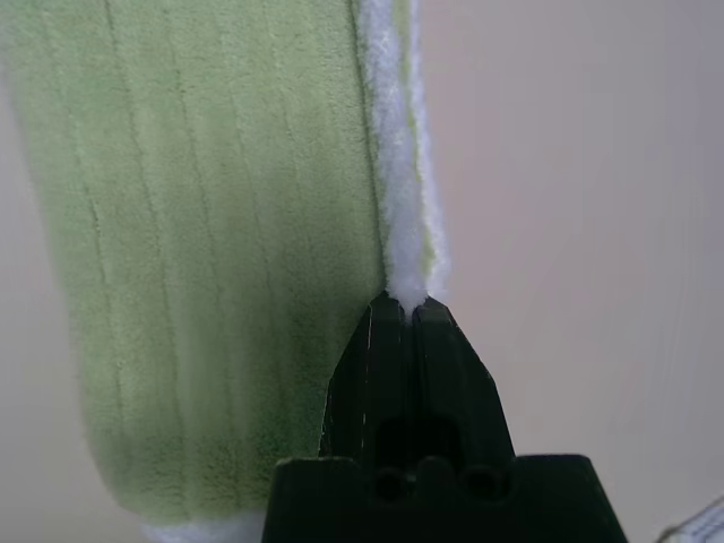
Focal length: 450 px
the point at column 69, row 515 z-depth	13cm
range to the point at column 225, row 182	13cm
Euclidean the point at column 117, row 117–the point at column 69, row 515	11cm
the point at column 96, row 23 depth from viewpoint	11cm
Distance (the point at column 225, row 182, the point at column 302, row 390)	7cm
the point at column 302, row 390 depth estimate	14cm
